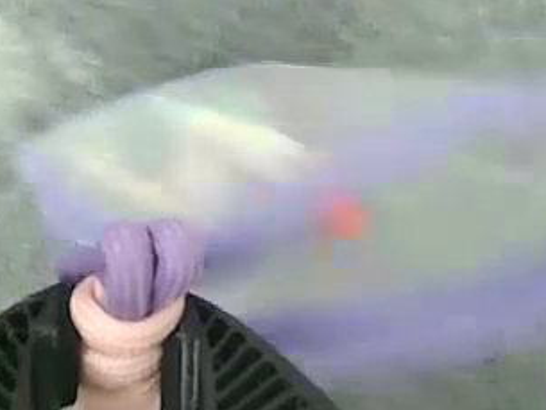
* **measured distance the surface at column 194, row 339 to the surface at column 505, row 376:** 24.3 cm
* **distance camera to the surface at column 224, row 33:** 36.0 cm
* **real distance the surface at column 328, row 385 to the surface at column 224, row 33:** 15.8 cm
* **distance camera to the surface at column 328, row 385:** 31.7 cm
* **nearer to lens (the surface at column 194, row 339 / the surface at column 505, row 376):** The surface at column 194, row 339
